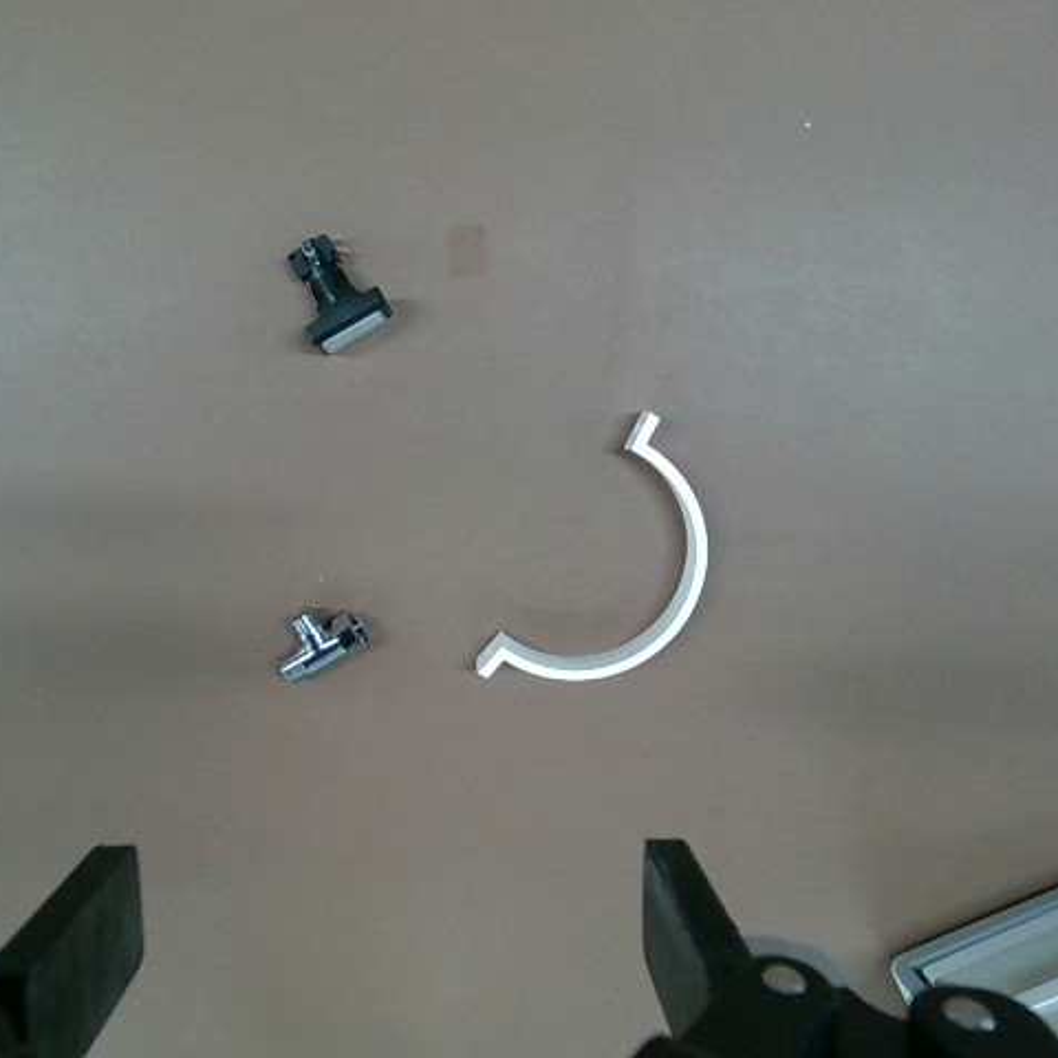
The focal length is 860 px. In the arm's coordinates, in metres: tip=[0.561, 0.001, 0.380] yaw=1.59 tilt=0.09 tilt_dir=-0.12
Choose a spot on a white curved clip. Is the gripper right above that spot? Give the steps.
White curved clip: at (503, 651)
Going straight down, the gripper lands at: (441, 527)
Offset right in the image ≈ 0.038 m
Offset up in the image ≈ -0.078 m
Image right, in the arm's axes = (cos(yaw), sin(yaw)) = (cos(1.59), sin(1.59)) = (-0.019, 1.000)
Image up, in the arm's axes = (-sin(yaw), cos(yaw)) = (-1.000, -0.019)
Move = offset right × image right + offset up × image up = 0.038 × (-0.019, 1.000) + (-0.078) × (-1.000, -0.019) = (0.077, 0.039) m
Goal = tip + move = (0.561, 0.001) + (0.077, 0.039) = (0.638, 0.040) m
Distance to move = √(0.077² + 0.039²) = 0.086 m
Lined up (within 0.02 m)? 0.086 ≥ 0.02, so no
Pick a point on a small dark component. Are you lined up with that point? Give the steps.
Small dark component: at (351, 314)
Going straight down, the gripper lands at: (441, 527)
Offset right in the image ≈ -0.049 m
Offset up in the image ≈ 0.130 m
Image right, in the arm's axes = (cos(yaw), sin(yaw)) = (cos(1.59), sin(1.59)) = (-0.019, 1.000)
Image up, in the arm's axes = (-sin(yaw), cos(yaw)) = (-1.000, -0.019)
Move = offset right × image right + offset up × image up = -0.049 × (-0.019, 1.000) + 0.130 × (-1.000, -0.019) = (-0.129, -0.051) m
Goal = tip + move = (0.561, 0.001) + (-0.129, -0.051) = (0.432, -0.050) m
Distance to move = √((-0.129)² + (-0.051)²) = 0.139 m
Lined up (within 0.02 m)? 0.139 ≥ 0.02, so no
